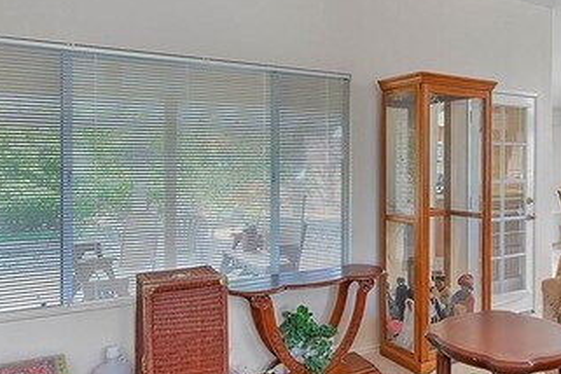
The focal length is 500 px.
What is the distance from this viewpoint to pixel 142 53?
2854 mm

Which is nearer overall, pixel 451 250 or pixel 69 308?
pixel 69 308

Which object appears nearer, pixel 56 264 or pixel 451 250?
pixel 56 264

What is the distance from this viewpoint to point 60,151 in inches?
109

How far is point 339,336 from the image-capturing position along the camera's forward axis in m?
3.35

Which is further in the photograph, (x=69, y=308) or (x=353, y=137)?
(x=353, y=137)

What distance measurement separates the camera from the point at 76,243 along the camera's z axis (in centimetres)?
283

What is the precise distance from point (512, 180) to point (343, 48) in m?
1.70

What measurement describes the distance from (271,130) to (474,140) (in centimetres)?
137

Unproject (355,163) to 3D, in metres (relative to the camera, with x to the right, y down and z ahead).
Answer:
(0.52, -0.16, 3.36)

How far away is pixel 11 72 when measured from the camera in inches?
106

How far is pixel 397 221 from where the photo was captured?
3.30 m

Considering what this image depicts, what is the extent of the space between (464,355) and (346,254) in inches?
63.0

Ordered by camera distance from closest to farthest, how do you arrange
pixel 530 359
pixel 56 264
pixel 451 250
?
1. pixel 530 359
2. pixel 56 264
3. pixel 451 250

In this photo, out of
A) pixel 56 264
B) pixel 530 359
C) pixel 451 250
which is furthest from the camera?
pixel 451 250

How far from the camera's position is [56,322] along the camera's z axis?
2.79 m

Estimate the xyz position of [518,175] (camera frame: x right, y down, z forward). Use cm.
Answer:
(190, -8, 372)

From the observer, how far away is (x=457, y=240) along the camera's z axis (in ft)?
10.9

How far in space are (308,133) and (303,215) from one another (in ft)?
1.75

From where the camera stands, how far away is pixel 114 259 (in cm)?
290

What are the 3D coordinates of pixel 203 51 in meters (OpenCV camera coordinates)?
(-0.42, -0.78, 2.97)

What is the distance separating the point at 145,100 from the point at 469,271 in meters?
2.33

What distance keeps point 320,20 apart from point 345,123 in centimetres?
69
